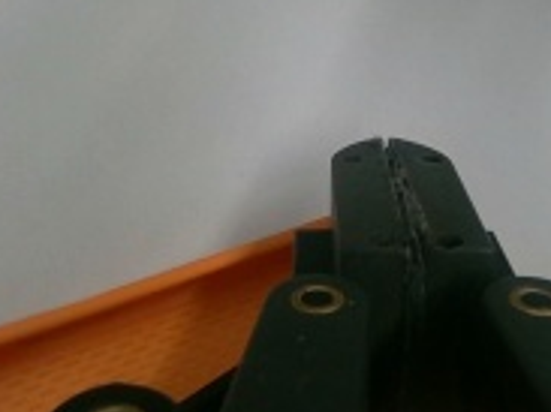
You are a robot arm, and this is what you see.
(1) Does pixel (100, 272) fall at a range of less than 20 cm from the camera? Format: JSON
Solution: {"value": true}
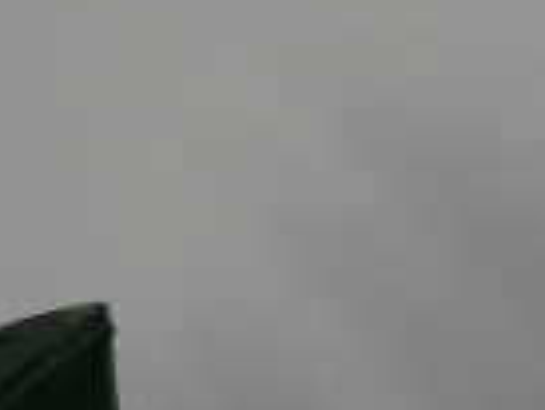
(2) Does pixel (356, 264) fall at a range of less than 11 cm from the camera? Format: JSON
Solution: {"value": false}
